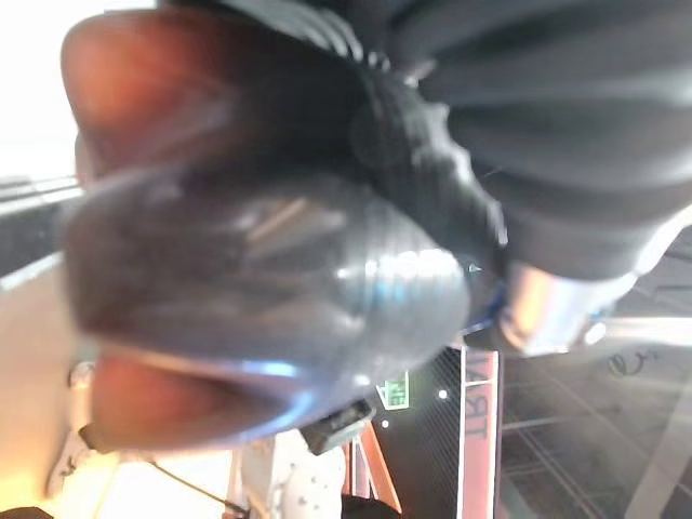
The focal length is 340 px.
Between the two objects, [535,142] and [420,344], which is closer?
[535,142]

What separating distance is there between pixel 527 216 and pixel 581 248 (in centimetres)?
1.1

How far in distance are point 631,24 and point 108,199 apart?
0.263 ft

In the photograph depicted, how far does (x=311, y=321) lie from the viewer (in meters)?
0.062

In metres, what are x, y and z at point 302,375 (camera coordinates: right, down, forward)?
(-0.010, 0.018, 0.064)

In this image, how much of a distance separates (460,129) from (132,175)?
6.0 cm

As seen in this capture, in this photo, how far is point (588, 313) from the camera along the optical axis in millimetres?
81

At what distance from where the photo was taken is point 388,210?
6.8 centimetres

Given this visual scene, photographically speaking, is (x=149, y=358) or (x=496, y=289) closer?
(x=149, y=358)

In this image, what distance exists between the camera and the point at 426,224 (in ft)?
0.235

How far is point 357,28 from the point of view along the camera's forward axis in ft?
0.208

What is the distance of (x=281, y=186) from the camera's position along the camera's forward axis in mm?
61

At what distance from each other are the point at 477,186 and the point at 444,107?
17 millimetres

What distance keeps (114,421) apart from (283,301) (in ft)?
0.145

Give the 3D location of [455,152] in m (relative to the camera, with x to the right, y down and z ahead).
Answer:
(0.022, -0.026, 0.071)

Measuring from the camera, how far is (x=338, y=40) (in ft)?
0.212

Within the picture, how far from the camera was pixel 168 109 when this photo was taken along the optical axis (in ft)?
0.202

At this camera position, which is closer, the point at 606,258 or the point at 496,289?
the point at 606,258

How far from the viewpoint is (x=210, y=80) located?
0.201 feet

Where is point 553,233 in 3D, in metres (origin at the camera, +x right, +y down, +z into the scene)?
(0.037, -0.008, 0.062)

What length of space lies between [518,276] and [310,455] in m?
0.204
